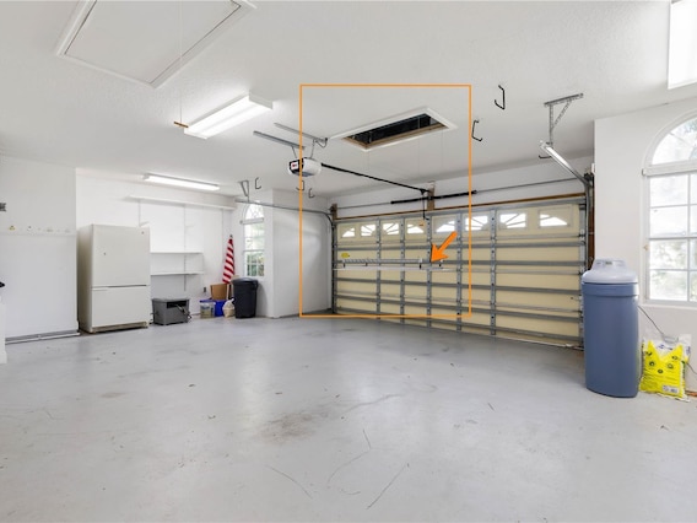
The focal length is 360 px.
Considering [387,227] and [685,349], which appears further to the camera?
[387,227]

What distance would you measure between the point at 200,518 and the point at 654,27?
4.12 metres

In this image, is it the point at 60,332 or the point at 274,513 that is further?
the point at 60,332

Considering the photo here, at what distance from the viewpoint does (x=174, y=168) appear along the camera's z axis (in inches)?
253

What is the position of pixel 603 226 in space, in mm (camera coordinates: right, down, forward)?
(2833, -389, 4016)

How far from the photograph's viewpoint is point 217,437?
2641 millimetres

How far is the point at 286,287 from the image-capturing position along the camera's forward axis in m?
8.30

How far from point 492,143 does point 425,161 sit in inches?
47.3

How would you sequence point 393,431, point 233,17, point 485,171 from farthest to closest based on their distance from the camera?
point 485,171, point 393,431, point 233,17

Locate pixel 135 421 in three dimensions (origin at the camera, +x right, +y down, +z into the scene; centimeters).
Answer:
(-170, 128, 290)

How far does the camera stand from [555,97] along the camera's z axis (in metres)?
3.54

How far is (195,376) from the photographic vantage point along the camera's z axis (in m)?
4.03

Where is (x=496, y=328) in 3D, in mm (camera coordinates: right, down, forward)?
(2571, 1163, 6287)

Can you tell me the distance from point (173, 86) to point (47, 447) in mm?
3013

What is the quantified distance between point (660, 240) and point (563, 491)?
311cm

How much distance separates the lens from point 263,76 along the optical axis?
124 inches

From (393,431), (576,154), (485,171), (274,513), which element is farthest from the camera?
(485,171)

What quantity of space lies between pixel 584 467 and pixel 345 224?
7.13m

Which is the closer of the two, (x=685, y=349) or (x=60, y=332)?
(x=685, y=349)

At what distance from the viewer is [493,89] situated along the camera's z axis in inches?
134

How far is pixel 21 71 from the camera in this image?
3.10 meters

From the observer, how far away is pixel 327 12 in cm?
233

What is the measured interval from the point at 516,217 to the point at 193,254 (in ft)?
23.0
